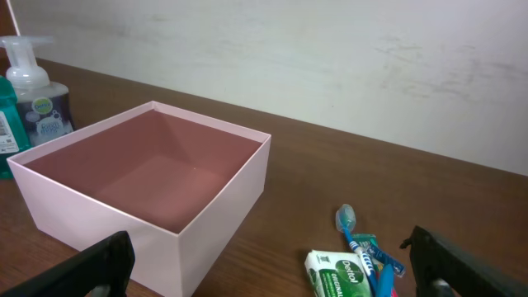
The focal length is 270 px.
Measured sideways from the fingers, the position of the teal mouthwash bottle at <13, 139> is 32.1 cm to the left.
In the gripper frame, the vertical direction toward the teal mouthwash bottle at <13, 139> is down.
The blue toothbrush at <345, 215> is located 26.4 cm from the end effector's fingertips.
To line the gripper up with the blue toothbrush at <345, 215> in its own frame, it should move 10.3 cm to the right and 14.4 cm down.
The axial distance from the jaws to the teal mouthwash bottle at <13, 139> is 24.1 cm.
